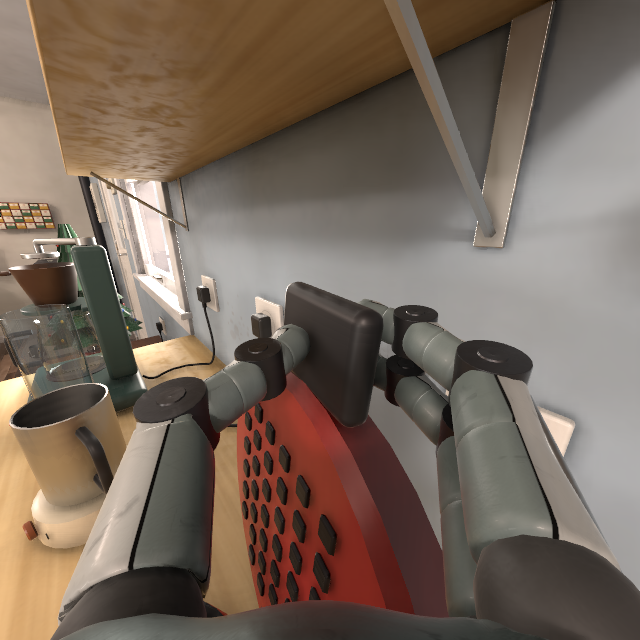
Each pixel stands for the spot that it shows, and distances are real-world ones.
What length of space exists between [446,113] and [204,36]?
0.164m

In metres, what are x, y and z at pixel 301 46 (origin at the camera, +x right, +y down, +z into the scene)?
(-0.012, -0.184, 0.183)

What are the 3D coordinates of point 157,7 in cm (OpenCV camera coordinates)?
(-8.9, -17.0, 14.9)

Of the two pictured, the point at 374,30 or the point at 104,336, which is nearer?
the point at 374,30

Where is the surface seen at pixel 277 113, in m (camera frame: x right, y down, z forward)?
(-0.046, -0.223, 0.295)

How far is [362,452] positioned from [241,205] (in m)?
0.473

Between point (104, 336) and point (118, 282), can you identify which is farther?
point (118, 282)

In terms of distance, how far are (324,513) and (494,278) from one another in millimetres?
190

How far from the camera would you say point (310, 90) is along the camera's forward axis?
0.244 m

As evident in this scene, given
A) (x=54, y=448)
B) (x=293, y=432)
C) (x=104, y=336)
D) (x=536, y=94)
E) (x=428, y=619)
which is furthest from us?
(x=104, y=336)

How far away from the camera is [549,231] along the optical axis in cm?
17.2

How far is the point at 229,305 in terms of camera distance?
63.0cm

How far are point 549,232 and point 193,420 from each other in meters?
0.220

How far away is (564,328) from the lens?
177 millimetres

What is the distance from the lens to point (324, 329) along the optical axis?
114 mm

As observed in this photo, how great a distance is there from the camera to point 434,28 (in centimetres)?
16.8

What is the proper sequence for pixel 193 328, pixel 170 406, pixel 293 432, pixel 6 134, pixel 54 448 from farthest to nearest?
1. pixel 6 134
2. pixel 193 328
3. pixel 54 448
4. pixel 293 432
5. pixel 170 406

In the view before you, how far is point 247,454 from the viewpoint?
0.200 metres

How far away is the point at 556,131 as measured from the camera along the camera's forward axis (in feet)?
0.522

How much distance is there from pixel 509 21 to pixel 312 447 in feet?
0.866

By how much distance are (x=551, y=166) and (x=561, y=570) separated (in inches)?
8.33

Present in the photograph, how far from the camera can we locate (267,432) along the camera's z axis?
0.516 ft

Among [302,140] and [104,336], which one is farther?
[104,336]
